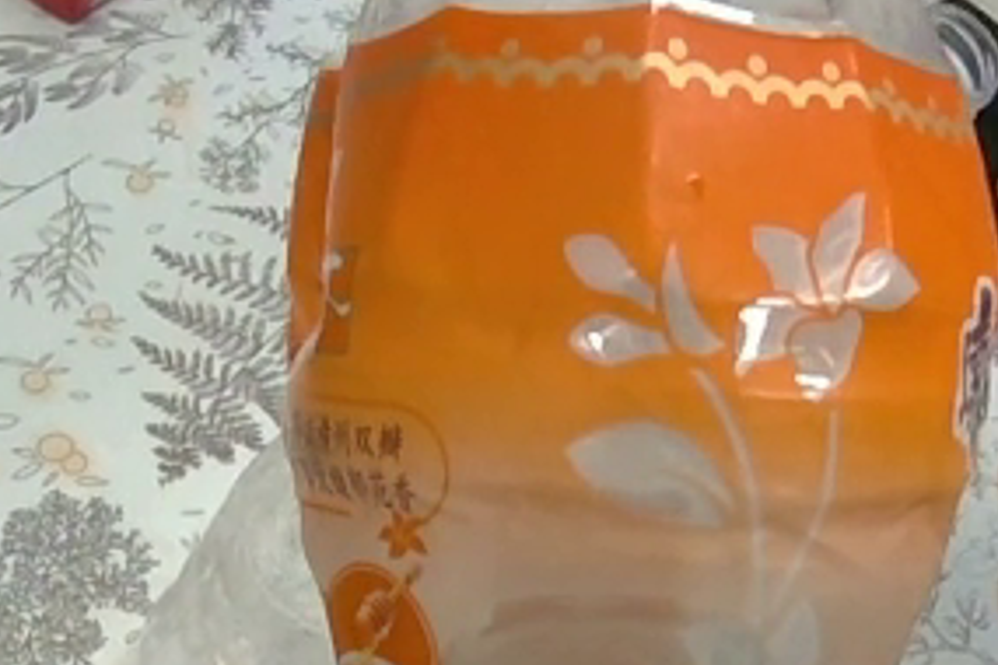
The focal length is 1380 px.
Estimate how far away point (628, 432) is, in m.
0.08
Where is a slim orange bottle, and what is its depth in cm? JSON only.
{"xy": [642, 554], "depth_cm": 8.3}
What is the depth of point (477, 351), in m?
0.08
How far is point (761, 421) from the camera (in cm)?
8.1
